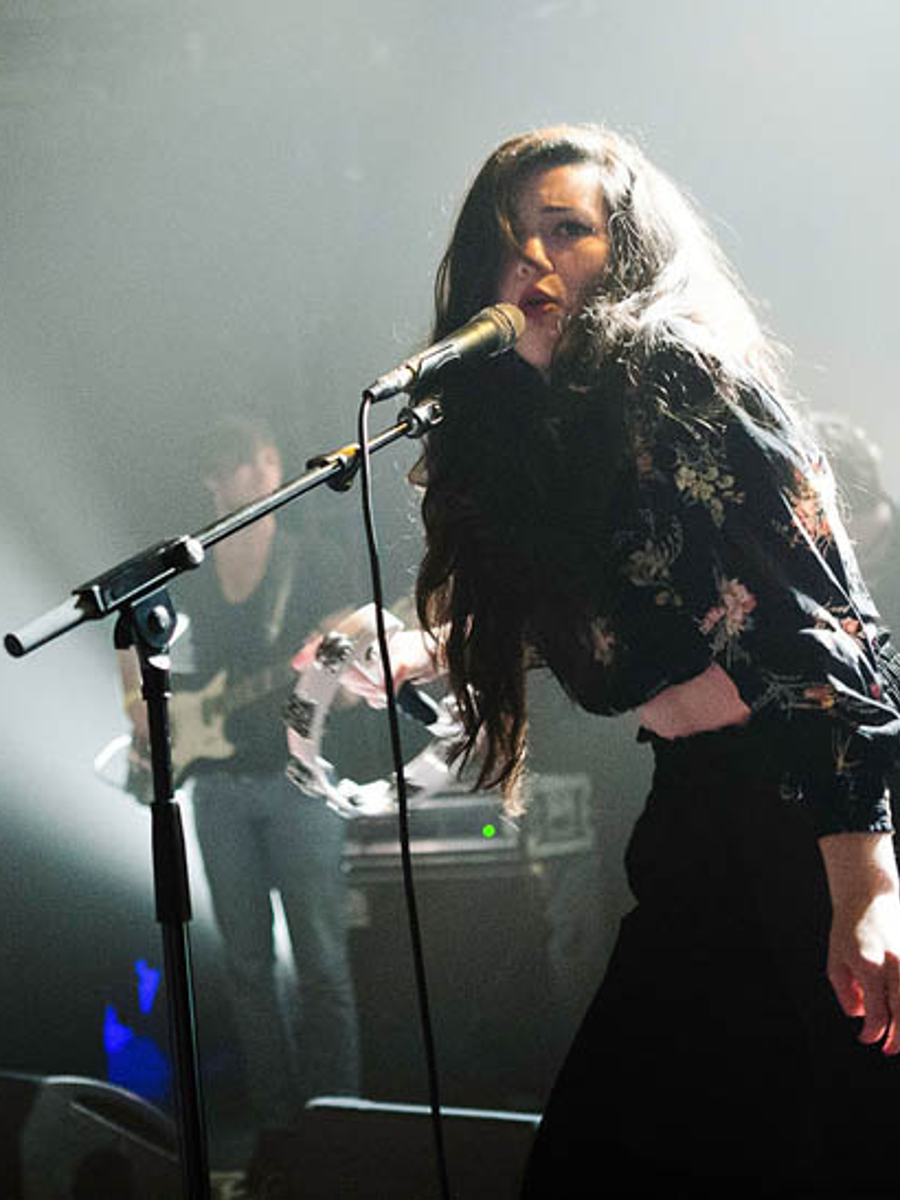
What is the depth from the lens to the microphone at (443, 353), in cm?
165.7
